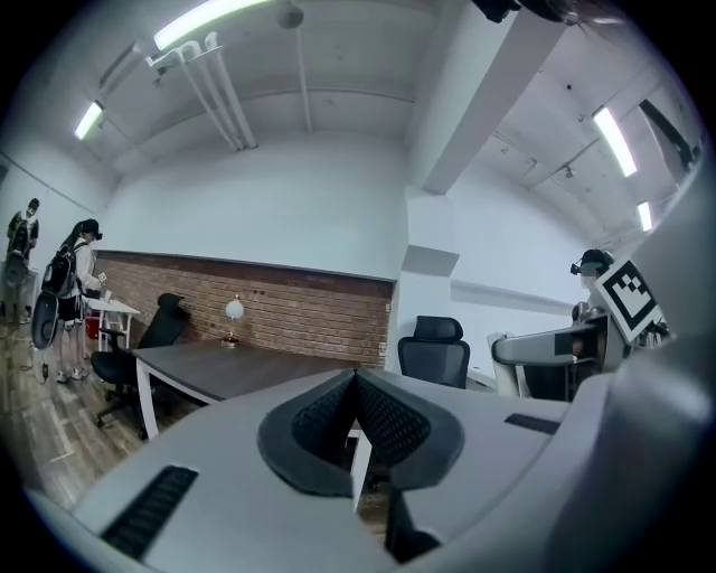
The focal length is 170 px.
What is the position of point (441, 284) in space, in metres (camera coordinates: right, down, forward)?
(0.667, -0.020, 1.226)

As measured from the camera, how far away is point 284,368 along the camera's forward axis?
91.4 centimetres

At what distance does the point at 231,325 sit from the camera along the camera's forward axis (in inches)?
50.17

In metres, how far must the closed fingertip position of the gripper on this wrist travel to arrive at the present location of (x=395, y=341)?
1.129

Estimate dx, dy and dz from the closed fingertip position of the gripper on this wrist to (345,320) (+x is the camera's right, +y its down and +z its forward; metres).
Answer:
(-0.090, 0.215, 1.232)

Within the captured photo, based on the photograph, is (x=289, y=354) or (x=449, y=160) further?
(x=289, y=354)

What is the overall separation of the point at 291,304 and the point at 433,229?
1248 millimetres

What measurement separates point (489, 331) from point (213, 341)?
2.437 m

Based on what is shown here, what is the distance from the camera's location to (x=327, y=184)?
4.559 feet

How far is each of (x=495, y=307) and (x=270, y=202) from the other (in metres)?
2.363

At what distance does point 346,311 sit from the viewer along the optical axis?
1.354 m

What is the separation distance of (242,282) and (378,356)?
134.1 centimetres

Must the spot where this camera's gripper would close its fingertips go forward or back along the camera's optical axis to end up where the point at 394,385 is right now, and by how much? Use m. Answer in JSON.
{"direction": "back", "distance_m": 0.028}

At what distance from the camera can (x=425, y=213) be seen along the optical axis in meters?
1.151

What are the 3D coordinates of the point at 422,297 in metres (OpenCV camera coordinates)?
(0.497, 0.072, 1.203)

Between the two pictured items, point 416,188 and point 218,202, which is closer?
point 416,188

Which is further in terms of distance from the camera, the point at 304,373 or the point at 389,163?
the point at 389,163

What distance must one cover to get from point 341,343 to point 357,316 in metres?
0.250

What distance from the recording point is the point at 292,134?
150.2cm

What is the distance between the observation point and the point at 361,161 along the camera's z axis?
1.463 meters

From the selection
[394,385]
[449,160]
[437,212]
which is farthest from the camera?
[437,212]

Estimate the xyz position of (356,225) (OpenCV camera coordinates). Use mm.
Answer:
(8, -508, 1335)

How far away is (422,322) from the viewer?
1.040 metres

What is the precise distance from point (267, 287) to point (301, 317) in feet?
1.299

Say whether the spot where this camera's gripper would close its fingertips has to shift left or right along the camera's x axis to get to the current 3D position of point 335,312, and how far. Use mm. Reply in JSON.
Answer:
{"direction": "left", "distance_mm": 172}

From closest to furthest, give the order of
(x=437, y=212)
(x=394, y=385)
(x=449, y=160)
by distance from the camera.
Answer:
(x=394, y=385) → (x=449, y=160) → (x=437, y=212)

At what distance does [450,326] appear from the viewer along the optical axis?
104.9 centimetres
